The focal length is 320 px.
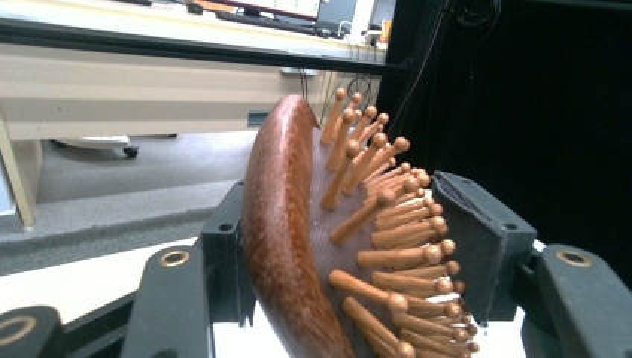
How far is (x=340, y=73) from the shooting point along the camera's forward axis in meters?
1.484

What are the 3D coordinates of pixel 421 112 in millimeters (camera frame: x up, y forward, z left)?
(282, 1373, -444)

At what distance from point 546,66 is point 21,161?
1794mm

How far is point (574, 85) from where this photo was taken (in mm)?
1009

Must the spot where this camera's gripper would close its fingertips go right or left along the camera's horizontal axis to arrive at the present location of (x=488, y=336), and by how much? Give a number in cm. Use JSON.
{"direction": "right", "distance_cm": 15.3}

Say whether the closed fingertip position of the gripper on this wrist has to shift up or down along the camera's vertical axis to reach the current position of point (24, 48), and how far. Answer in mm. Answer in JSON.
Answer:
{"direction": "up", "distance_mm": 375}

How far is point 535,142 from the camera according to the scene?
1.134 meters

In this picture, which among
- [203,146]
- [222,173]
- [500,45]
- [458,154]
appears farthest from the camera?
[203,146]

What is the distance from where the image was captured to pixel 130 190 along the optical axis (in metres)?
1.403

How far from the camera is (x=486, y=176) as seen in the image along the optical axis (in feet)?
4.286

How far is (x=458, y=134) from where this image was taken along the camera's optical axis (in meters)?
1.394

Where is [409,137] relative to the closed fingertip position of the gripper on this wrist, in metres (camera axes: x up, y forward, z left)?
(0.187, 1.298, -0.394)

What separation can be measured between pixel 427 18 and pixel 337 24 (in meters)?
0.599

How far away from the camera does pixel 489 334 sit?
307 mm

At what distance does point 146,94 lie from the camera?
1141 mm

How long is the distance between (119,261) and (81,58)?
96.0 centimetres

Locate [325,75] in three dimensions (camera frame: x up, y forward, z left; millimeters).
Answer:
(464, 1446, -40)

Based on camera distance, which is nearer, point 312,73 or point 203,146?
point 312,73

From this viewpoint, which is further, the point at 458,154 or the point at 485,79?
the point at 458,154

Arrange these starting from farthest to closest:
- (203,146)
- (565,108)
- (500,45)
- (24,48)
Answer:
1. (203,146)
2. (500,45)
3. (565,108)
4. (24,48)

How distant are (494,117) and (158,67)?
1249 mm

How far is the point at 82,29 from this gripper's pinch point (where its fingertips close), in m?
0.904

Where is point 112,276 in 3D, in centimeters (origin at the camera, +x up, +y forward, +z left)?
(-9.2, 30.4, 19.3)

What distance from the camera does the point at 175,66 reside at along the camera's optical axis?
113.2 cm

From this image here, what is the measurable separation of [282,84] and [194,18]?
40.7 centimetres

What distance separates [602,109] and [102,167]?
1949 millimetres

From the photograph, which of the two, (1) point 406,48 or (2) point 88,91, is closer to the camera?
(2) point 88,91
